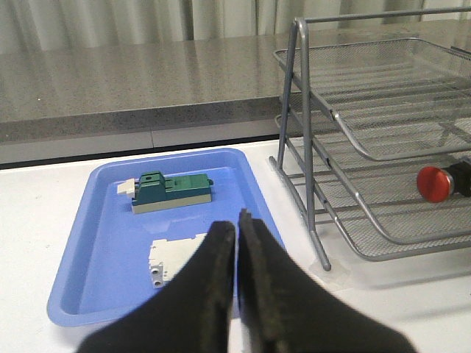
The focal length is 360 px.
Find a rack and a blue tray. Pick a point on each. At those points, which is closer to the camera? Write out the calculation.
Rack: at (380, 112), depth: about 47.8 cm
Blue tray: at (101, 282), depth: about 43.2 cm
Comparison: 43.2 < 47.8
Answer: blue tray
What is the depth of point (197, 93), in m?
0.733
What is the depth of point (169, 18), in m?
1.180
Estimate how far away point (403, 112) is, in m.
0.475
